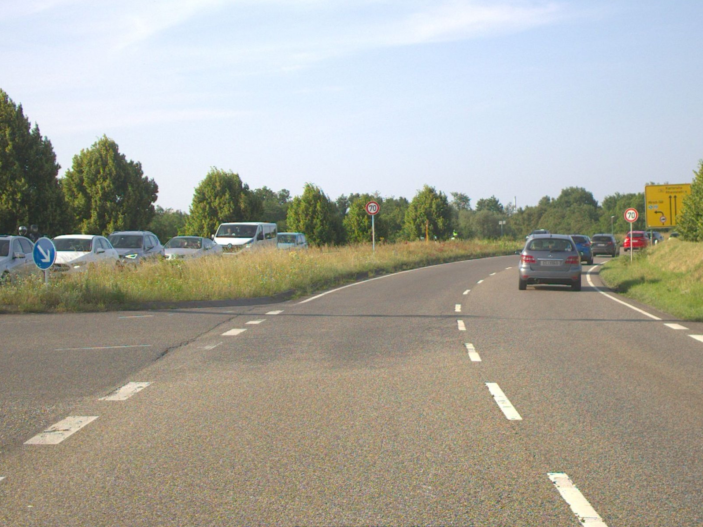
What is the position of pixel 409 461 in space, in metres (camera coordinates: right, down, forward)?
(0.39, 1.33, 10.27)

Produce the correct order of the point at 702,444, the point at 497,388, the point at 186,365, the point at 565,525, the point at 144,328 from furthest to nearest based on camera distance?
the point at 144,328
the point at 186,365
the point at 497,388
the point at 702,444
the point at 565,525

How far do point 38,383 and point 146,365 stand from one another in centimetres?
240

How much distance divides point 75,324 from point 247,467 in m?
15.0

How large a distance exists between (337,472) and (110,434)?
2453 mm

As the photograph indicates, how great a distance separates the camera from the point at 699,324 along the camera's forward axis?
26.8 meters

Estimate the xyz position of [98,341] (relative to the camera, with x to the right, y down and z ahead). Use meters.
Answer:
(-3.53, 1.08, 21.11)

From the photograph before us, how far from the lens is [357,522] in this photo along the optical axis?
803 cm

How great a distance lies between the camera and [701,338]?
23017mm

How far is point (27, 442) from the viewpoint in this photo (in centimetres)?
1100

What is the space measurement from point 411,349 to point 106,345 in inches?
160

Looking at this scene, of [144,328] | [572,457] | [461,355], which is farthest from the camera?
[144,328]

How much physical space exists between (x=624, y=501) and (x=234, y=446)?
10.5ft

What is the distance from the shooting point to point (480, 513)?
8.40 metres

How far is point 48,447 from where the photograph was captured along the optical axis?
10.8m

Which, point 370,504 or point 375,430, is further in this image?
point 375,430

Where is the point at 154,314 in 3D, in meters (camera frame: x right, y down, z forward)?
(-3.54, 0.91, 27.19)

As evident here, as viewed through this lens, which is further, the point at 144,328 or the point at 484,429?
the point at 144,328

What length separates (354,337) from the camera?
22115 mm

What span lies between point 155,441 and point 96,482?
1.80 m

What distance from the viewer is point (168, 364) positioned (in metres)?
17.4

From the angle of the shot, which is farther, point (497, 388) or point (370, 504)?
point (497, 388)

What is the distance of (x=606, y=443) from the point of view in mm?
11246
